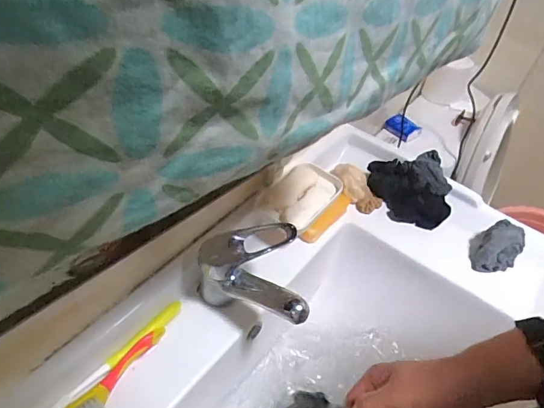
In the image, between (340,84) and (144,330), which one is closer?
(340,84)

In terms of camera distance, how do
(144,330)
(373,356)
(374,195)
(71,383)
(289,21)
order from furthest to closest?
(374,195)
(373,356)
(144,330)
(71,383)
(289,21)

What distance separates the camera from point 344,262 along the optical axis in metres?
0.67

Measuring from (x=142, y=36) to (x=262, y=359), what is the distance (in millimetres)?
589

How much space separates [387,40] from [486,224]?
0.56 meters

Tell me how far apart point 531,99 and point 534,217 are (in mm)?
438

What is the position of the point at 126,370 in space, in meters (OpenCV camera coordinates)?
(-0.167, 0.192, 0.475)

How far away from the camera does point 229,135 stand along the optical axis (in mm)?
148

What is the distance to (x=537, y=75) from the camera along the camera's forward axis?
4.269ft

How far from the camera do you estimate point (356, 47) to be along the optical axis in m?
0.19

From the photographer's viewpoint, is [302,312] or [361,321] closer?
[302,312]

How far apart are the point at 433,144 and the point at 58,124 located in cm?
99.2

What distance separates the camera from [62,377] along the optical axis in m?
0.45

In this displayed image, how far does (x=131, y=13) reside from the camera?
0.10 metres

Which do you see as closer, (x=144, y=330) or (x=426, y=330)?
(x=144, y=330)

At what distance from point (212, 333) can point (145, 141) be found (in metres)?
0.44

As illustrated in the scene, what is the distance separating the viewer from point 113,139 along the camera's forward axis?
121 mm

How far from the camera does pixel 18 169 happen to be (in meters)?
0.11

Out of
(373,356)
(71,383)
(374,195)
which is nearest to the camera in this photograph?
(71,383)

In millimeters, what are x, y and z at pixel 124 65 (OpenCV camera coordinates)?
(-38, -36, 107)

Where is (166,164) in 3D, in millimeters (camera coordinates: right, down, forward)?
(-36, -13, 139)

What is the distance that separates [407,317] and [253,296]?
300mm

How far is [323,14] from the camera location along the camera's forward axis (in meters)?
0.15
